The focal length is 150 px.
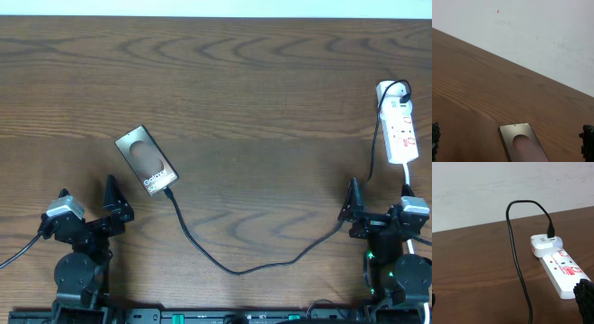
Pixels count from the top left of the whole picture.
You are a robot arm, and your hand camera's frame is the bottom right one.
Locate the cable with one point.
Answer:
(514, 247)

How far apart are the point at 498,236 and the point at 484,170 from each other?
0.801 feet

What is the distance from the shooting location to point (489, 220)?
0.612m

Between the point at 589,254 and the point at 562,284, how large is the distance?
0.150 metres

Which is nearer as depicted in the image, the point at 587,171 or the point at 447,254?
the point at 447,254

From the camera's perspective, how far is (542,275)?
33.2 centimetres

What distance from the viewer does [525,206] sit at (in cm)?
60.6

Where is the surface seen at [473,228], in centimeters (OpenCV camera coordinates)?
(-16.3, -5.8, 58.5)

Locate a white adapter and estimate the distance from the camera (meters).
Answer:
(546, 243), 0.336 meters

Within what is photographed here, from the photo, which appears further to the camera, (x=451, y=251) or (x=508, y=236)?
(x=508, y=236)

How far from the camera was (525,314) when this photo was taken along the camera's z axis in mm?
257

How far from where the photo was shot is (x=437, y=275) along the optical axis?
36.7cm

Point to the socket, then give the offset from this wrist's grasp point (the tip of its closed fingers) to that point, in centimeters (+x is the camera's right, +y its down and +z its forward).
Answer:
[562,270], offset (10.7, 2.1, 20.7)

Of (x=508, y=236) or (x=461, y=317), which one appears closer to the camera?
(x=461, y=317)

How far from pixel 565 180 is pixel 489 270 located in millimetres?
461

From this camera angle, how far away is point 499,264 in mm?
379

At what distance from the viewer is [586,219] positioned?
1.772 ft

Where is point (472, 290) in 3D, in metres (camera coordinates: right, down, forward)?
(-0.089, 0.105, 0.312)

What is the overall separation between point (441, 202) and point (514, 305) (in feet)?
1.566

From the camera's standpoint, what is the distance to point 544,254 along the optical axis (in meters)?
0.342
